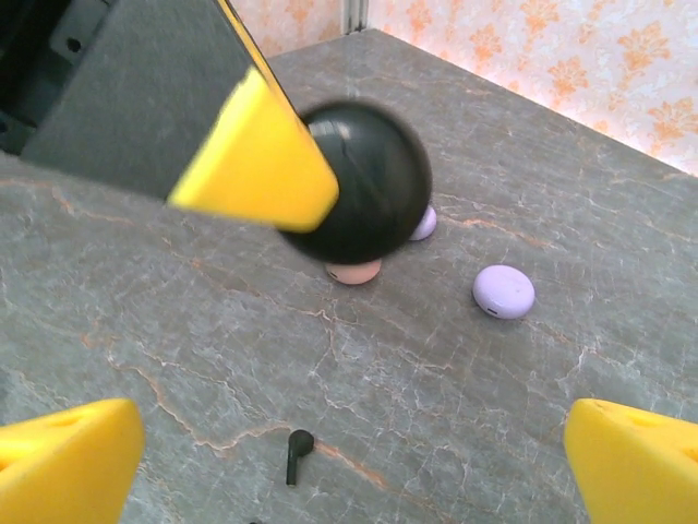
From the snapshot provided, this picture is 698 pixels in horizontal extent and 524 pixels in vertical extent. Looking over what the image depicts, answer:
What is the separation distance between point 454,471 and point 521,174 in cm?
34.2

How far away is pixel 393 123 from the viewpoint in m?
0.12

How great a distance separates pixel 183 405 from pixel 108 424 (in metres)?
0.23

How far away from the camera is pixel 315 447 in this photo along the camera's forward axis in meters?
0.27

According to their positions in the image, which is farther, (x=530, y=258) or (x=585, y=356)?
(x=530, y=258)

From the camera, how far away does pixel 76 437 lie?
73 millimetres

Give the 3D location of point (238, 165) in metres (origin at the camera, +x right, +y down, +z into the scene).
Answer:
(-0.026, -0.021, 0.096)

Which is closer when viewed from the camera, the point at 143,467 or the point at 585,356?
the point at 143,467

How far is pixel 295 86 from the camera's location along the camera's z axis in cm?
61.0

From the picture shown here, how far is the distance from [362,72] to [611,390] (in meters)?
0.54

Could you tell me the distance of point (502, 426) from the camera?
287 millimetres

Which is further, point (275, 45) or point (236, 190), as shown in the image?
point (275, 45)

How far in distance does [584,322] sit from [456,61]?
52.2 centimetres

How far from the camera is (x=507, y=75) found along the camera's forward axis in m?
0.65

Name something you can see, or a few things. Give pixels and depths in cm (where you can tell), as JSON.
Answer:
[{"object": "lilac round case", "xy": [504, 290], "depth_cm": 34.2}, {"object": "black earbud", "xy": [297, 452], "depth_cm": 26.3}, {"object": "pink case", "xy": [354, 272]}]

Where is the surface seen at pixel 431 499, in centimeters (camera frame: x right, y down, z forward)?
(4.7, 14.5, 25.5)

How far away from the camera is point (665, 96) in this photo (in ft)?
1.66

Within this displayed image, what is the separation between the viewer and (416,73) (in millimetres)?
653
